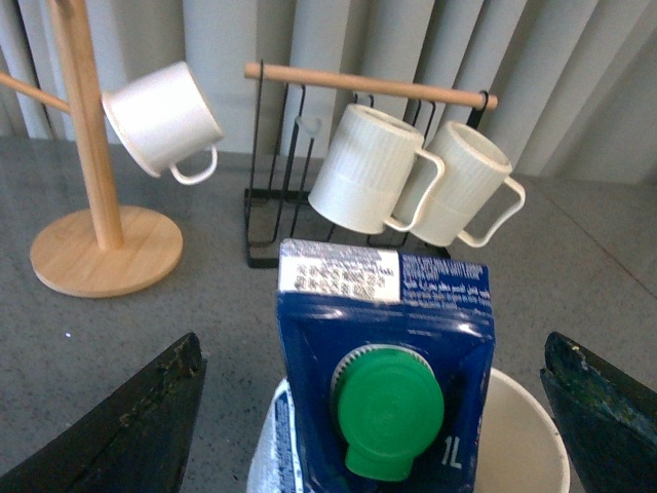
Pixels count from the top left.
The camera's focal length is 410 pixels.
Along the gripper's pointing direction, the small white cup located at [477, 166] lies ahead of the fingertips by 10.5 in.
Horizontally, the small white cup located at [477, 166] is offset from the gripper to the right.
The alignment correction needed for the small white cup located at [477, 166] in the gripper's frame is 4.8 in to the right and 1.7 in down.
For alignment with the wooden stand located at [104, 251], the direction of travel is left.
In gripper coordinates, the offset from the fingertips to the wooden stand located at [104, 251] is 8.4 in to the left, 4.5 in down and 9.6 in forward.
